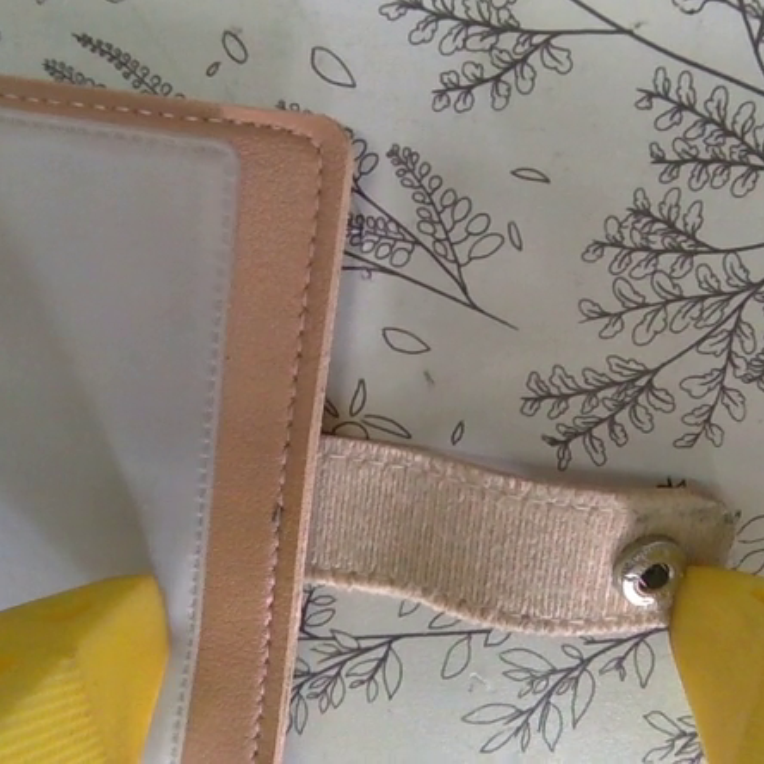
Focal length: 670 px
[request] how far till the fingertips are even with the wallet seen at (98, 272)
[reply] 14 mm
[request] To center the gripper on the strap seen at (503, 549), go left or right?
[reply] right
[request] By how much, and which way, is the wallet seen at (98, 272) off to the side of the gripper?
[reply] 42 mm left
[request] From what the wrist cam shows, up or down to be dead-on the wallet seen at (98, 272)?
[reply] up
